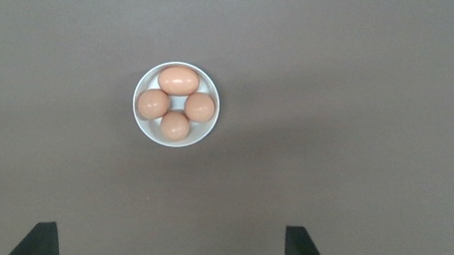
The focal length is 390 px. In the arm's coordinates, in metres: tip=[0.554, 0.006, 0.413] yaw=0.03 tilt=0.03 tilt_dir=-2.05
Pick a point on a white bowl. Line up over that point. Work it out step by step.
White bowl: at (175, 103)
Where the gripper would land: (193, 101)
Error right in the picture ~ -0.027 m
Error up in the picture ~ -0.006 m
Picture right, in the arm's axes = (cos(yaw), sin(yaw)) = (cos(0.03), sin(0.03)) = (1.000, 0.030)
Picture up, in the arm's axes = (-sin(yaw), cos(yaw)) = (-0.030, 1.000)
Move = error right * picture right + error up * picture up = -0.027 * (1.000, 0.030) + (-0.006) * (-0.030, 1.000) = (-0.027, -0.007) m
New position = tip + move = (0.554, 0.006) + (-0.027, -0.007) = (0.527, -0.001) m
Length of the move = sqrt((-0.027)**2 + (-0.007)**2) = 0.028 m
Already lined up (within 0.02 m)? 0.028 >= 0.02, so no
